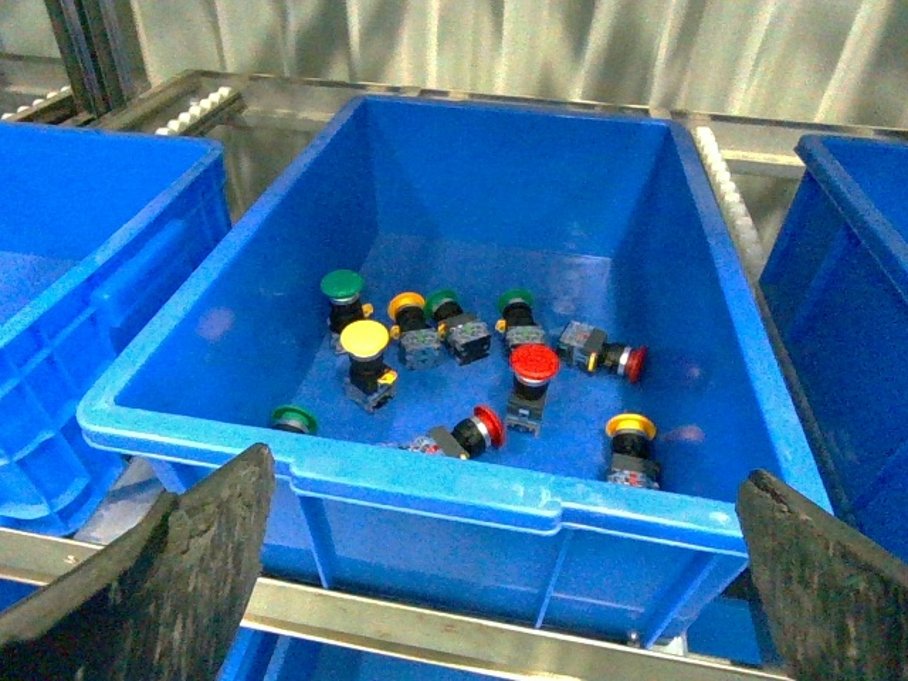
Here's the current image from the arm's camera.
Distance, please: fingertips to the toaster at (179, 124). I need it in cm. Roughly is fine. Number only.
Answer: Not in the image
Point to a yellow button, then give the depth in cm.
Answer: (363, 338), 46 cm
